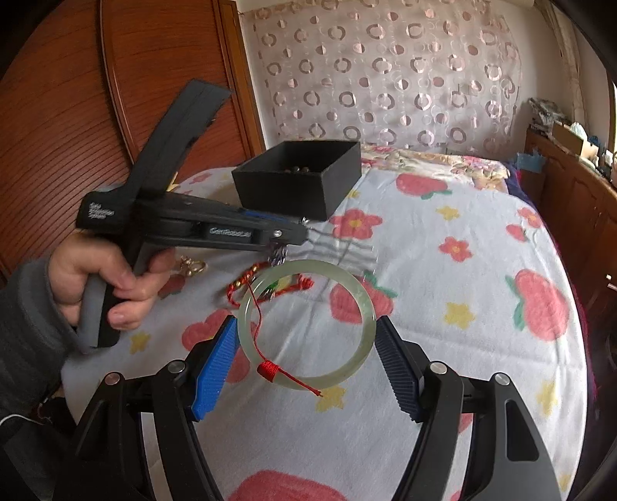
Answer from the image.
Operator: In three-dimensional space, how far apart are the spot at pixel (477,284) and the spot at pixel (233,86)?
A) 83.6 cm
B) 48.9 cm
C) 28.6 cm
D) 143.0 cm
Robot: D) 143.0 cm
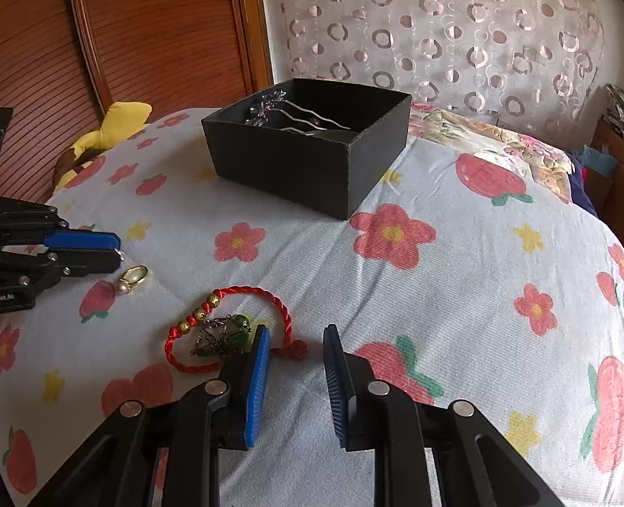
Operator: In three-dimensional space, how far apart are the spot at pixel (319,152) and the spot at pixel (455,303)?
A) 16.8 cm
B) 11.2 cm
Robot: B) 11.2 cm
